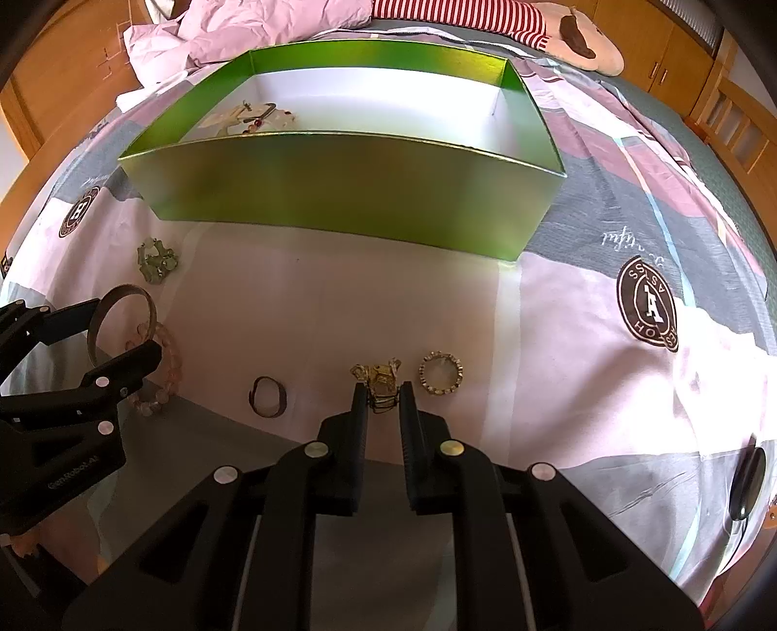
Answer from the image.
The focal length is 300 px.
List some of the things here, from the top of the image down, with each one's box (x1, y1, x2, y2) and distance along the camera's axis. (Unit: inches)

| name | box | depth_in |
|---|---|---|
| green box | [119, 39, 566, 260] | 5.2 |
| pink bead bracelet | [125, 322, 182, 417] | 5.6 |

